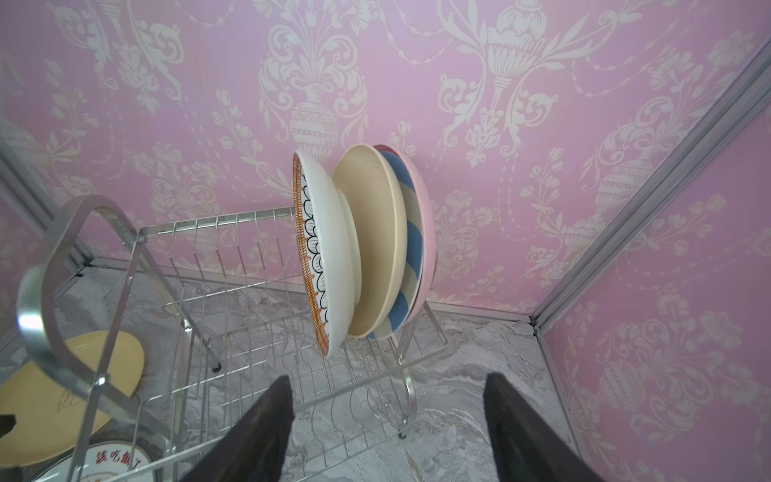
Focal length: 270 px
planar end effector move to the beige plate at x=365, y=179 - 20 millimetres to the left, 8 millimetres up
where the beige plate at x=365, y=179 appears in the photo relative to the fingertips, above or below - above
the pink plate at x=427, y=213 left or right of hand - right
